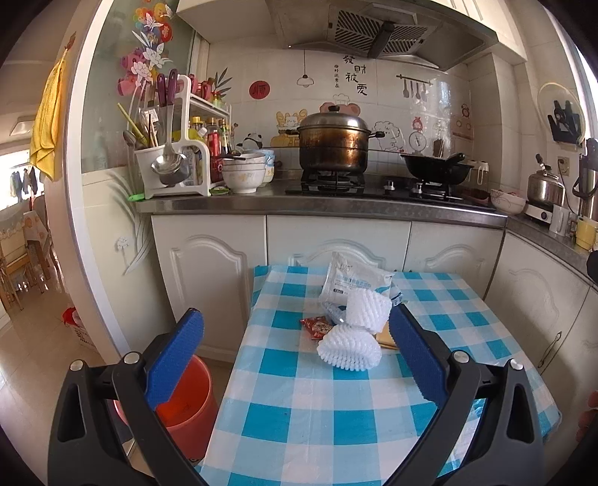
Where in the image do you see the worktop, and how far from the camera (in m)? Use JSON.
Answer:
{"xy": [317, 411], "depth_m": 0.246}

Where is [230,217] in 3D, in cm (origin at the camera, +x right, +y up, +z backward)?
(-18.4, 7.7, -63.0)

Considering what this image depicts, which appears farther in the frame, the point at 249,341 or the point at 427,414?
the point at 249,341

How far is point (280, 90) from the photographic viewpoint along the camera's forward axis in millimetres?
934

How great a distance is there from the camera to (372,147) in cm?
100.1

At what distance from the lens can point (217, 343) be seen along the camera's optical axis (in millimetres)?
822

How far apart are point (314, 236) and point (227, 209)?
250 millimetres

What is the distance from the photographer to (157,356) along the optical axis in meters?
0.069

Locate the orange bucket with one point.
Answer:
(187, 403)

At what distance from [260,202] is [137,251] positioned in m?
0.507

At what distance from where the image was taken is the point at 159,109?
485 millimetres

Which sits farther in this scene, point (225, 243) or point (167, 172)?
point (225, 243)

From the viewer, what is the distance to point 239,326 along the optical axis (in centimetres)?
77.2

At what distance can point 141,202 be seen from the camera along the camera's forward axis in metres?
0.613

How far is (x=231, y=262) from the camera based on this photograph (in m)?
0.680

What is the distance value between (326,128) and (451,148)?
0.803 meters

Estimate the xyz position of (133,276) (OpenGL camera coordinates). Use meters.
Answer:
(-0.582, -0.115, -0.669)

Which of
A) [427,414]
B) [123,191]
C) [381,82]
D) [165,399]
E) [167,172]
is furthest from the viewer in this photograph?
[381,82]

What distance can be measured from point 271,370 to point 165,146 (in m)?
0.600
